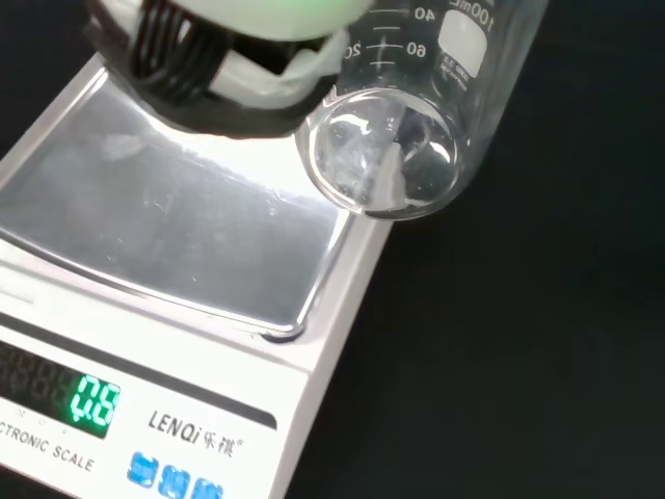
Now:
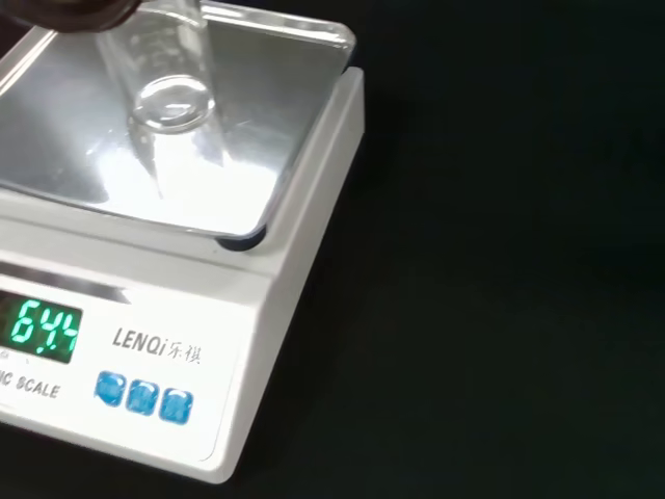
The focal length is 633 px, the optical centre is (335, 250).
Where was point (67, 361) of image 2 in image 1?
[102, 436]
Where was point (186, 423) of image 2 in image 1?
out of view
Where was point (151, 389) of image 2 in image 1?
[183, 476]
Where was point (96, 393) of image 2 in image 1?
[129, 472]
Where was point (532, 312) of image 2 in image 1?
[571, 416]
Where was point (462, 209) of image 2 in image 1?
[508, 293]
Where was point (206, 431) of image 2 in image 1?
out of view
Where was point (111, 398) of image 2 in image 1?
[144, 480]
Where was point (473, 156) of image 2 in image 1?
[524, 233]
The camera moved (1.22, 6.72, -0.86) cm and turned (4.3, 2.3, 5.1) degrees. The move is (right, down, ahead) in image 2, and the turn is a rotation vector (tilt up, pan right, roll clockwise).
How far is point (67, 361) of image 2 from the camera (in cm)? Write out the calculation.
Match in image 1: (102, 436)
Lens distortion: small
With the camera's turn undone = (102, 436) rotated by (-4.3, -2.3, -5.1) degrees = (86, 514)
Disparity in y = 514 - 361 = 153 px
Pixels from centre = 514 - 250 = 264 px
Depth = (focal length × move down - pixels from centre × move ahead) / disparity = (633 × 6.72 - 264 × (-0.86)) / 153 = (4253.76 - (-227.04)) / 153 = 4480.8 / 153 = 29.3 cm
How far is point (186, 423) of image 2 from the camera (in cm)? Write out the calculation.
Match in image 1: out of view, so can't triangulate
Depth ≈ 28.2 cm
